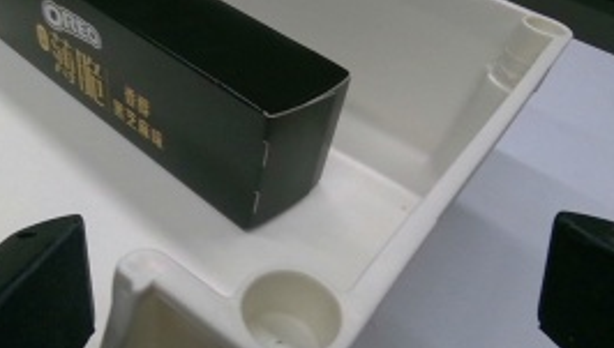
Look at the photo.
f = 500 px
depth of the black box at (165, 49)
[a] 0.175 m
[b] 0.066 m
[c] 0.108 m
[d] 0.041 m
a
depth of the point at (102, 157)
[a] 0.373 m
[b] 0.207 m
[c] 0.115 m
b
depth of the point at (183, 270)
[a] 0.078 m
[b] 0.024 m
[c] 0.043 m
a
depth of the point at (165, 337)
[a] 0.178 m
[b] 0.091 m
b
